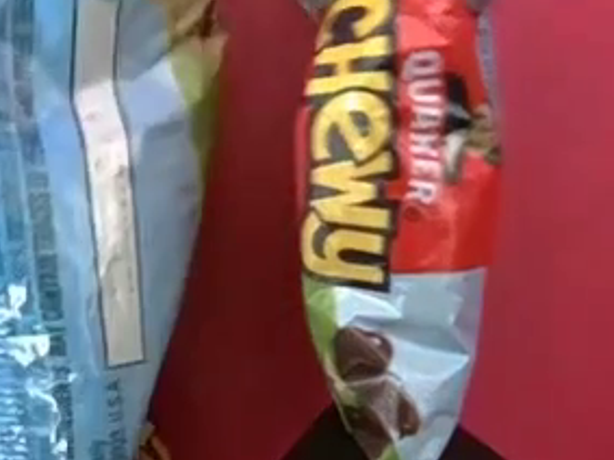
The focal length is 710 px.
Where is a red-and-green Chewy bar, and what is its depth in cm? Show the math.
Position in the image: (391, 189)
Opposite edges: (300, 210), (495, 210)
Apparent size = 495 - 300 = 195 px
Real size ≈ 2.1 cm
Distance = focal length × real size / apparent size = 710 × 2.1 / 195 = 7.6 cm
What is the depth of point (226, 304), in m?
0.117
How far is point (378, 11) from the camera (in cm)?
7.2
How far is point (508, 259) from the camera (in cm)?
11.7
